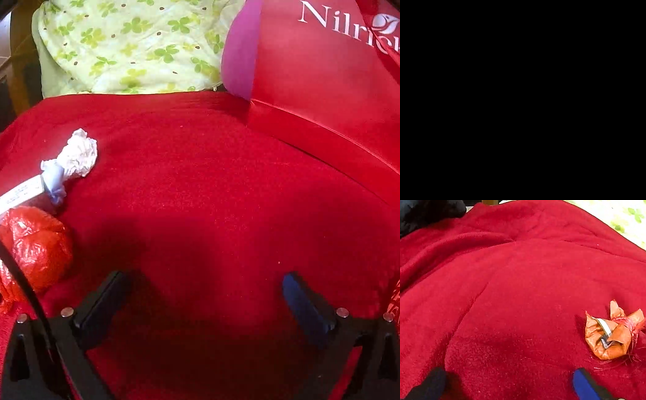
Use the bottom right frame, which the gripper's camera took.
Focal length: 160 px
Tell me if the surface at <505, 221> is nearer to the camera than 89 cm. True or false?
true
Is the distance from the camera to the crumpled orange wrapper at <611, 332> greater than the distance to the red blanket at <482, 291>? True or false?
false
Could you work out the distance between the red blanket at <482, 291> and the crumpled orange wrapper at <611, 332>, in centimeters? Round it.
Roughly 14 cm in a straight line.
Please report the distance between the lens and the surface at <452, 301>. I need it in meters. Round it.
That's 0.16 m.
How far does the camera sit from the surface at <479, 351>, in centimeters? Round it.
The surface at <479, 351> sits about 12 cm away.
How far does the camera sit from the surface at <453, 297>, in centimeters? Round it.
Estimated at 16 cm.
